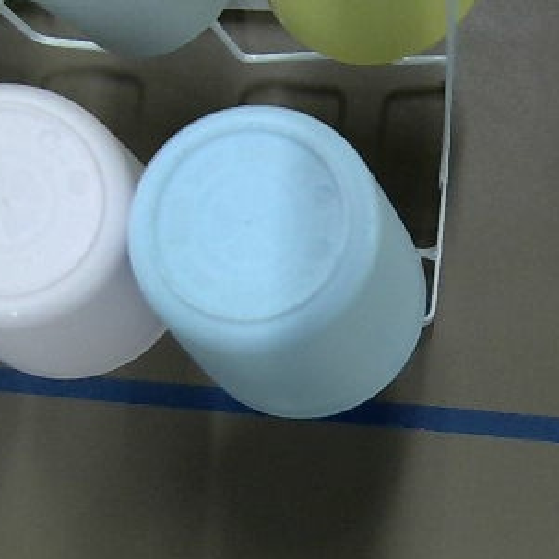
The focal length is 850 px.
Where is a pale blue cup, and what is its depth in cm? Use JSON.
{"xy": [273, 257], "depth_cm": 18.5}
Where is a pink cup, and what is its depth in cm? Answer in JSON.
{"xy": [15, 227], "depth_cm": 19.2}
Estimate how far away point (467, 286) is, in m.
0.343
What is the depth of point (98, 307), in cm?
20.2
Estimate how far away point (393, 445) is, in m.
0.339
